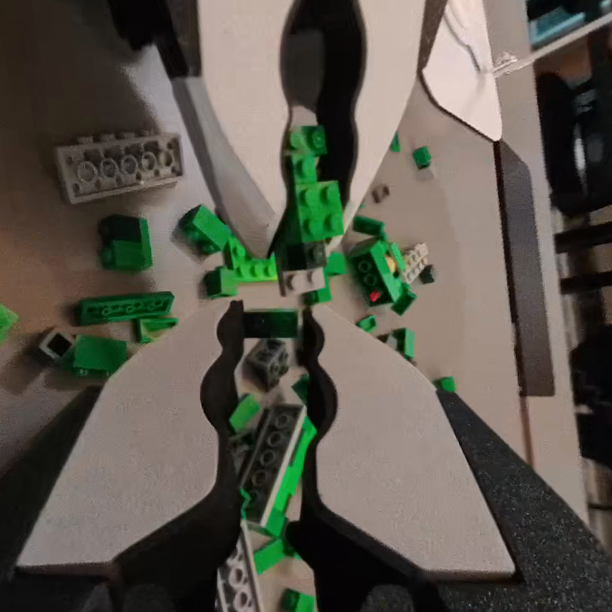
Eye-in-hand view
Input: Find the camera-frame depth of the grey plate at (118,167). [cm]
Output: It's about 15.4cm away.
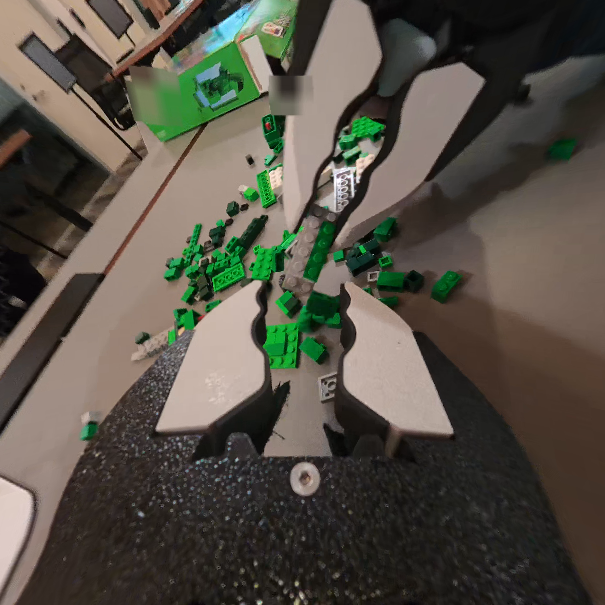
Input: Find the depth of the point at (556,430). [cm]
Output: It's about 10.4cm away.
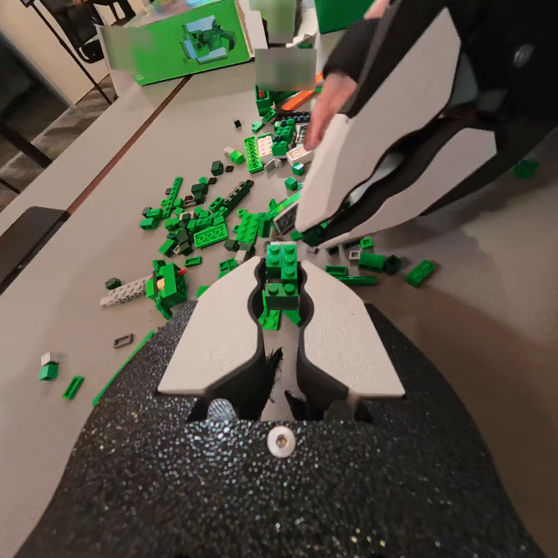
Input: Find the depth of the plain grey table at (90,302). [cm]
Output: It's about 22.7cm away.
